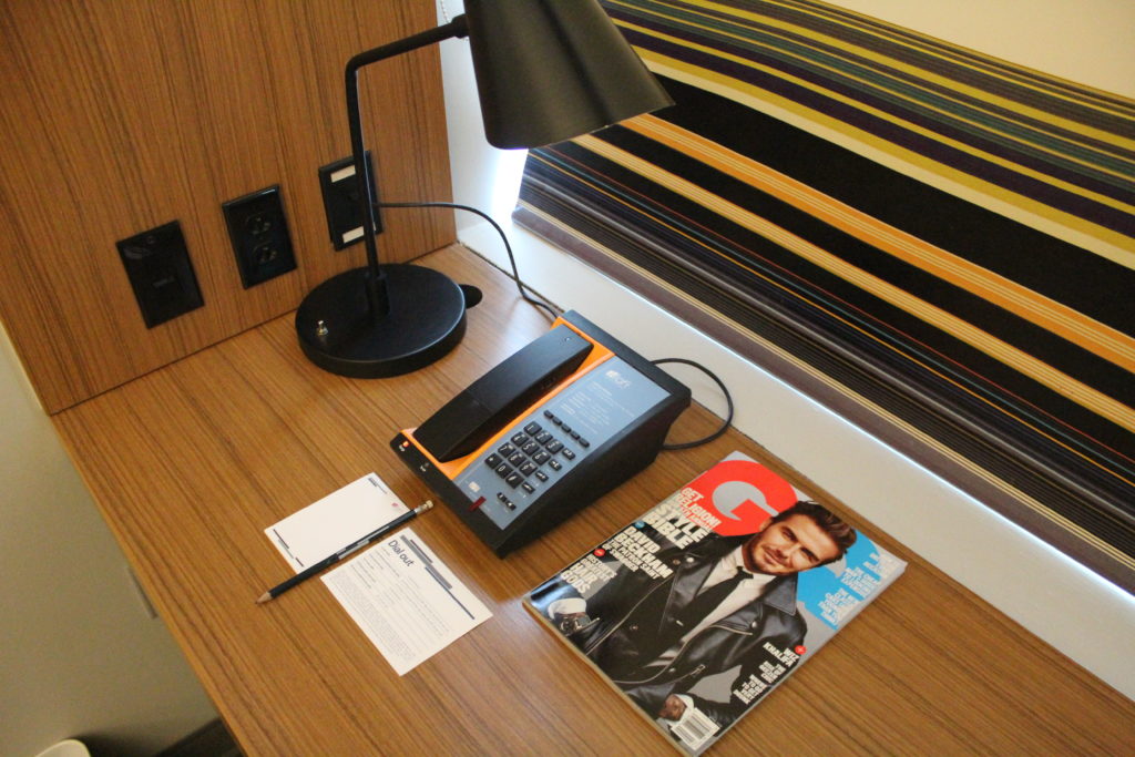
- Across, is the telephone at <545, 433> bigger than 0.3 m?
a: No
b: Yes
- a
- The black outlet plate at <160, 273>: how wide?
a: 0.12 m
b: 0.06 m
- b
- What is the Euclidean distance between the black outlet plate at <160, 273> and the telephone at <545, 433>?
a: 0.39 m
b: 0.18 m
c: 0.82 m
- a
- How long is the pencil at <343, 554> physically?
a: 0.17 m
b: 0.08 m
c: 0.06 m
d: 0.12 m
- a
